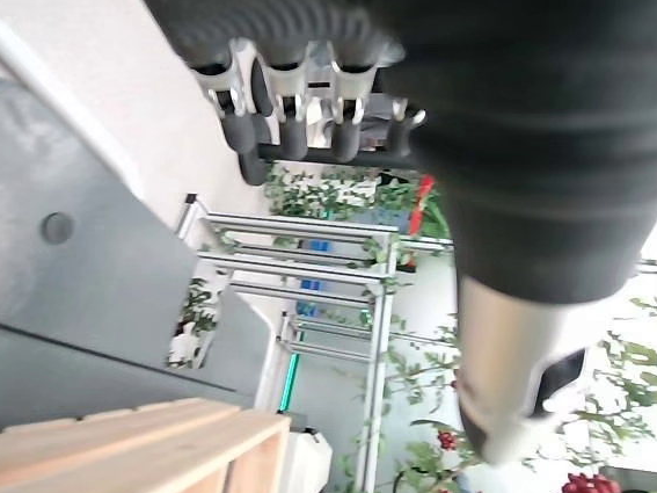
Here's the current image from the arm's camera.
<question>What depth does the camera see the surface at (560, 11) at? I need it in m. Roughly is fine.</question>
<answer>Around 0.04m.</answer>
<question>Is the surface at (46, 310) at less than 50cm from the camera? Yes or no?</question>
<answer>yes</answer>
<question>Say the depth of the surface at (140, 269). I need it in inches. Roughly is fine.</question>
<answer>I'd estimate 15in.</answer>
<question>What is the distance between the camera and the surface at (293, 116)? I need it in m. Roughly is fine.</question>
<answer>0.16m.</answer>
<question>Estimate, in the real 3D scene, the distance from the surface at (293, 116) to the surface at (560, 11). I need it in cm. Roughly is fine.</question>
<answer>I get 13cm.</answer>
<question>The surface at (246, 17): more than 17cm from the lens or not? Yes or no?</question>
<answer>no</answer>
